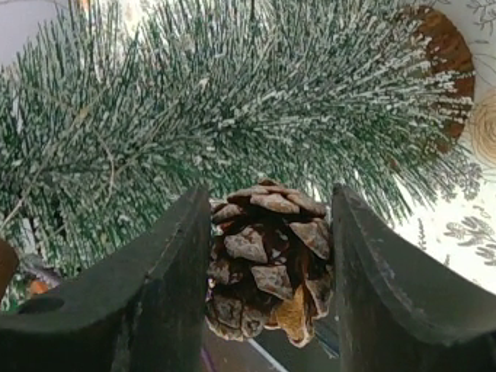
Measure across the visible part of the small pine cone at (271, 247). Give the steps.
Real size ≈ 3.5 cm
Endpoints: (268, 327), (275, 182)
Size in pixels = √((275 − 268)² + (327 − 182)²) = 145 px
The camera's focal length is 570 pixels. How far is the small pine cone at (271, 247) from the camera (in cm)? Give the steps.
Depth = focal length × real size ÷ size in pixels = 570 × 3.5 ÷ 145 = 13.8 cm
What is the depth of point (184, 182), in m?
0.237
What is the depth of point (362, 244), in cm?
9.8
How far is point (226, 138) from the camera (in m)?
0.241
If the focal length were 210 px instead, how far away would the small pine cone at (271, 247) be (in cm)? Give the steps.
Depth = focal length × real size ÷ size in pixels = 210 × 3.5 ÷ 145 = 5.1 cm
